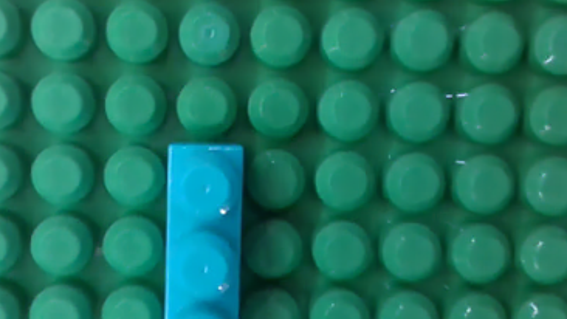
what depth is the surface at (535, 137) at
In inches, please. -> 13.1 in
what depth is the surface at (556, 203) at
In inches, please. -> 13.1 in
what depth is the surface at (336, 41) at
In inches, please. -> 12.3 in
what depth is the surface at (417, 157) at
In inches, please. -> 12.7 in
what depth is the surface at (422, 58) at
In inches, please. -> 12.6 in
what depth is the surface at (68, 163) at
In inches, please. -> 11.8 in
Please estimate how far the surface at (556, 203) lies from the surface at (417, 157). In inches, please. -> 2.7 in
